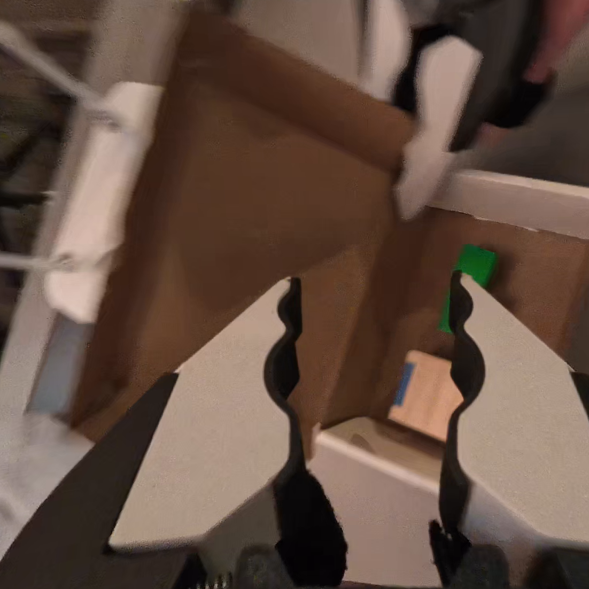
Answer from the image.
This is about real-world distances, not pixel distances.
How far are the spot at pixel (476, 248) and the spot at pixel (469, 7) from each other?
~4.6 in
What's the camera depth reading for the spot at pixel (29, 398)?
~18.8 in
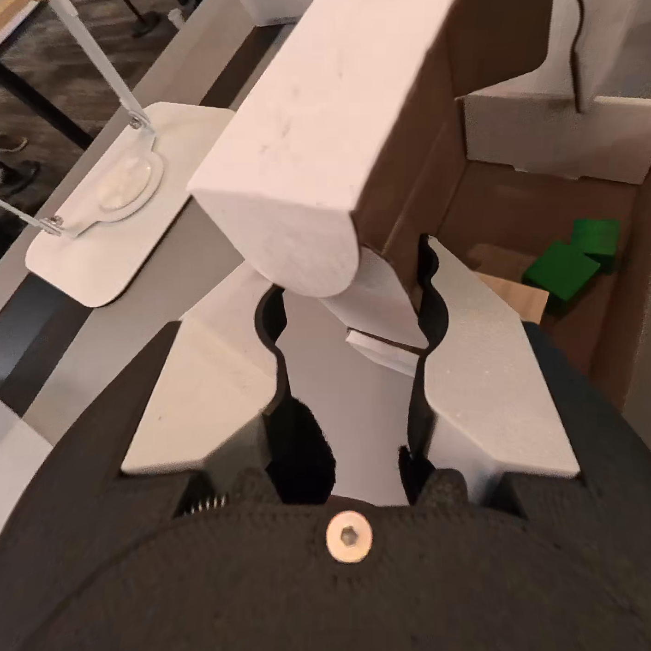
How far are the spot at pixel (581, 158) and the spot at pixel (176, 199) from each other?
~12.5 in
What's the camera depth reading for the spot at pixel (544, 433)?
~2.6 in
